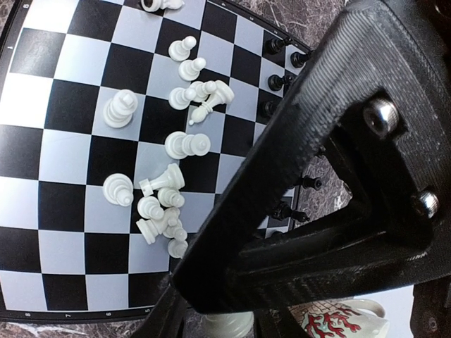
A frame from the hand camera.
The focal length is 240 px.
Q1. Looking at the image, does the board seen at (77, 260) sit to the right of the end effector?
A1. Nope.

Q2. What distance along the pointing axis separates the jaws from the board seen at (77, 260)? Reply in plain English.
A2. Looking down the gripper's axis, the fingertips are behind the board seen at (77, 260) by 3.3cm.

